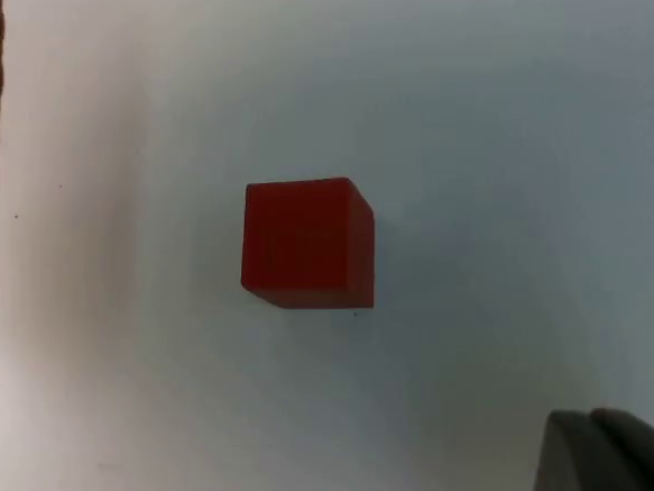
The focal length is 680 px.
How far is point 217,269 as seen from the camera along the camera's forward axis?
1.215 feet

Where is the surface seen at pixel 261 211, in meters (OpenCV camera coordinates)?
(-0.029, -0.015, 0.309)

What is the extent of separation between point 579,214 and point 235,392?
0.189 metres

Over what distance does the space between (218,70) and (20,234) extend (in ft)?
0.506

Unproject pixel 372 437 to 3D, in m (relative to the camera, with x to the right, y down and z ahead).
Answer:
(0.022, 0.090, 0.319)

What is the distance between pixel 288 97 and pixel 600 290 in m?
0.195

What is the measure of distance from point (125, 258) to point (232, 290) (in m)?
0.071

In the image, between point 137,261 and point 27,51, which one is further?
point 27,51

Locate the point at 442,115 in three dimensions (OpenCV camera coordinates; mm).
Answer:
(60, -67, 357)

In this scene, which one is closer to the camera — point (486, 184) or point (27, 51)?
point (486, 184)

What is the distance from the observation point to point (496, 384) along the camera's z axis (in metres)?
0.309

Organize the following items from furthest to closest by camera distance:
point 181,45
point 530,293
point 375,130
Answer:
point 181,45 → point 375,130 → point 530,293

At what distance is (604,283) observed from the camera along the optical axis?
12.13 inches

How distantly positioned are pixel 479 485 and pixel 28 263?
0.931 feet

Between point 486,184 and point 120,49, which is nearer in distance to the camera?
point 486,184

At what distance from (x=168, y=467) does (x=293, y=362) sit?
8.4 centimetres

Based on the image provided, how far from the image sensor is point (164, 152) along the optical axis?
0.403 metres

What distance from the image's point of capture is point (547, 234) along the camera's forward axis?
1.058 feet

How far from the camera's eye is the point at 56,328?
15.36 inches

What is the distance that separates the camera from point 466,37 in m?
0.367

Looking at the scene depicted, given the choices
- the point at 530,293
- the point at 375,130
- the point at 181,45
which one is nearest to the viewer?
the point at 530,293

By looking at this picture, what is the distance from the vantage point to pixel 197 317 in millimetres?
365

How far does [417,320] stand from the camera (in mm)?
329
